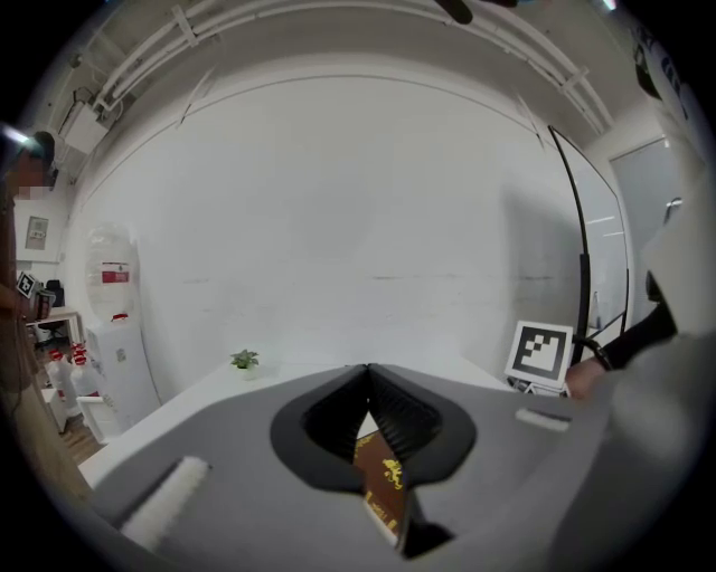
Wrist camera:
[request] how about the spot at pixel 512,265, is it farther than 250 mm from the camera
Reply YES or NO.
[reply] YES
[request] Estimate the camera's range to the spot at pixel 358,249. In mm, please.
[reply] The spot at pixel 358,249 sits about 551 mm away.
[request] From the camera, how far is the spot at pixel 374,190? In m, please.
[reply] 0.550 m, roughly.
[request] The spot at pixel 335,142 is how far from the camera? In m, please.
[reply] Depth: 0.539 m.
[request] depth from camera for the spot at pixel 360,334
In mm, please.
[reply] Maybe 557 mm.
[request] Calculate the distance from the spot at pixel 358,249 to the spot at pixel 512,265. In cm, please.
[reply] About 68.0 cm apart.
